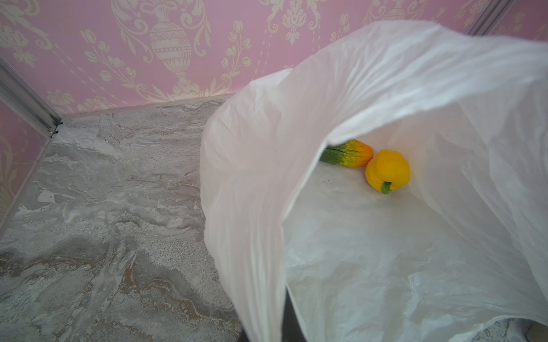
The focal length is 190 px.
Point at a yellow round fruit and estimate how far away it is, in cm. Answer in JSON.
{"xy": [387, 170], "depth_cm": 31.7}
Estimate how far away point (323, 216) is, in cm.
32.4
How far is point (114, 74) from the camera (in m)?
0.44
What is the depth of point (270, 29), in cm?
45.0
